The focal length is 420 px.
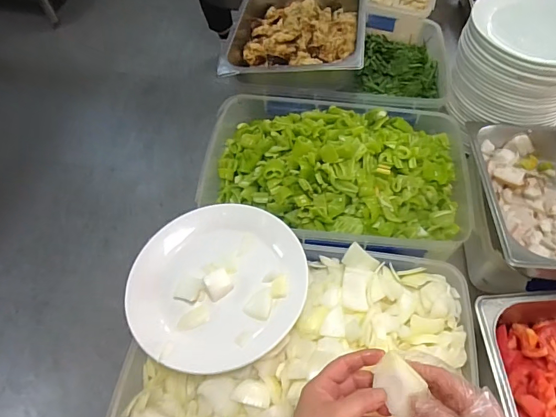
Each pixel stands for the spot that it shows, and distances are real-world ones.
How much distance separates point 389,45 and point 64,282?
77.15 inches

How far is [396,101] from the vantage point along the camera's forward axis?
0.792 meters

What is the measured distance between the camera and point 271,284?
0.569 meters

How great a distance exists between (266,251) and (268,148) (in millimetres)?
206

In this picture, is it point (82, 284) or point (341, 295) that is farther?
point (82, 284)

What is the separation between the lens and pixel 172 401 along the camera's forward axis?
0.582 meters

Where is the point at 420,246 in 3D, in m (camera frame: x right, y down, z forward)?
(0.223, 0.059, 0.629)

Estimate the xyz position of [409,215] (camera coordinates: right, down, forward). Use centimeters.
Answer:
(21.6, 1.1, 66.0)

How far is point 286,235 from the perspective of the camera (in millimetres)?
598

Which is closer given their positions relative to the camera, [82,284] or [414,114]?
[414,114]

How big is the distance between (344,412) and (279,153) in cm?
44.7

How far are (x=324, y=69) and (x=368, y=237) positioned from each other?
1.121ft

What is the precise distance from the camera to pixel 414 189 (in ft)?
2.190

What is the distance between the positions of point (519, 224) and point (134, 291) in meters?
0.560

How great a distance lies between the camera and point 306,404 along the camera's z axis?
39.1cm

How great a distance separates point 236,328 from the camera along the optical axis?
548 millimetres

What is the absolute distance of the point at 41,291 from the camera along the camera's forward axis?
7.435ft

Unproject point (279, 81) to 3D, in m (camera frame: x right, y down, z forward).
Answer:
(0.005, -0.248, 0.820)

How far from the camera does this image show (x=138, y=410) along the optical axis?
1.797 ft

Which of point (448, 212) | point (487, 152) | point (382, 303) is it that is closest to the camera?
point (382, 303)

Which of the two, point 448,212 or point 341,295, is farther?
point 448,212

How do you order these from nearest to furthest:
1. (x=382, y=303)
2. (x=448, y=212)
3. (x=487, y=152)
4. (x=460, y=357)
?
1. (x=460, y=357)
2. (x=382, y=303)
3. (x=448, y=212)
4. (x=487, y=152)

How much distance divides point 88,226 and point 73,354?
63.7 centimetres
